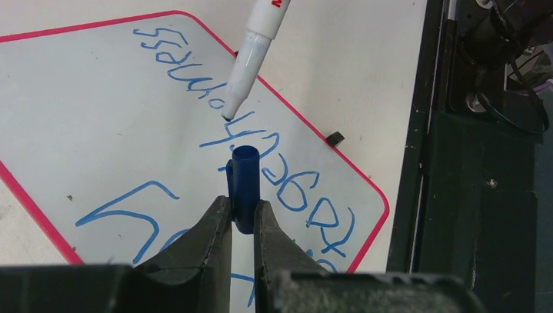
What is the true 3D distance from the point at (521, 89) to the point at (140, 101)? 48.3 centimetres
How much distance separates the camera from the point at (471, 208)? 40.7 centimetres
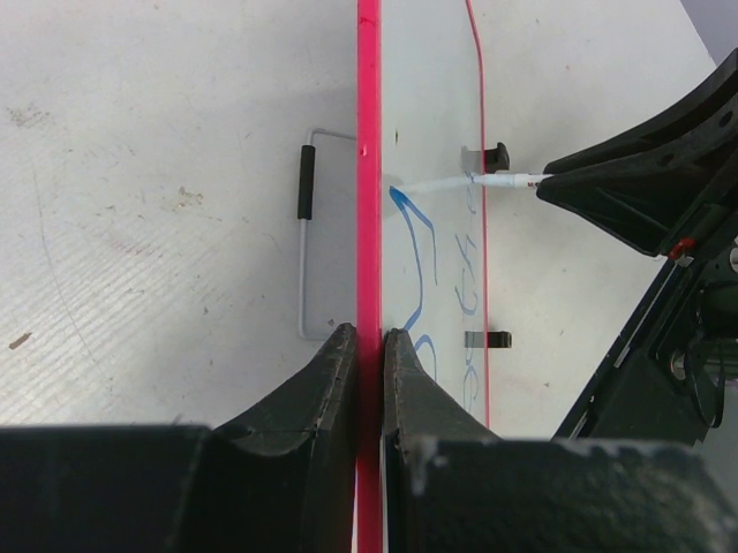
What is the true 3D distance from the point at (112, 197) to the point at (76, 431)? 31.1 centimetres
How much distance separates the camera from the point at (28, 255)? 28.9 centimetres
